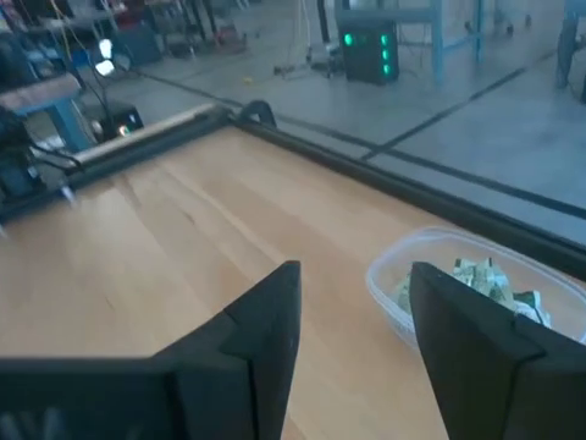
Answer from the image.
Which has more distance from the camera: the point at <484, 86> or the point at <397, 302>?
The point at <484, 86> is farther.
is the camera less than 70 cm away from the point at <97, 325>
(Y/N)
Y
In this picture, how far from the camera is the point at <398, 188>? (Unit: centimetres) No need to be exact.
Approximately 45 cm.
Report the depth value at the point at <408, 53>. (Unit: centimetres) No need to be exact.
I'd say 365 cm.
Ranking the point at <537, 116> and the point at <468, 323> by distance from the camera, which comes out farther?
The point at <537, 116> sits farther back.
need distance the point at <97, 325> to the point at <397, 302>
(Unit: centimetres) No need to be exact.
Roughly 29 cm in a straight line.
